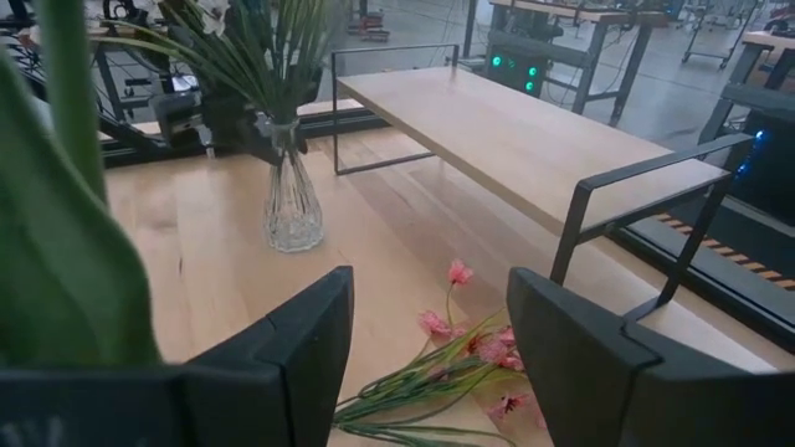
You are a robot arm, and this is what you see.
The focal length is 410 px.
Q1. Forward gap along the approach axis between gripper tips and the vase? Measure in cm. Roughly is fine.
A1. 33

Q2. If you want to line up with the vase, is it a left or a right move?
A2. left

